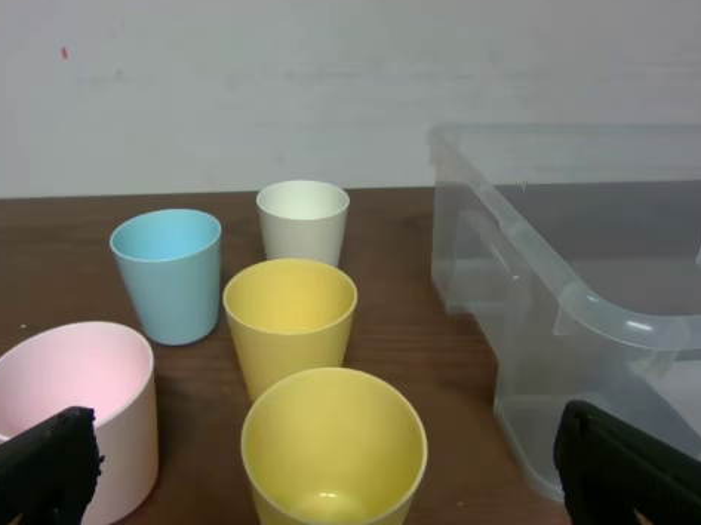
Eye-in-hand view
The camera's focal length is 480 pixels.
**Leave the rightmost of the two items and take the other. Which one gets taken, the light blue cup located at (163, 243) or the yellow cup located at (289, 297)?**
the light blue cup

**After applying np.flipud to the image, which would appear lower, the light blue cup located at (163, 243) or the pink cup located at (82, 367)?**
the light blue cup

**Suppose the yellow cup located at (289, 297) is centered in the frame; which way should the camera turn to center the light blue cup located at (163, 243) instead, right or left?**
left

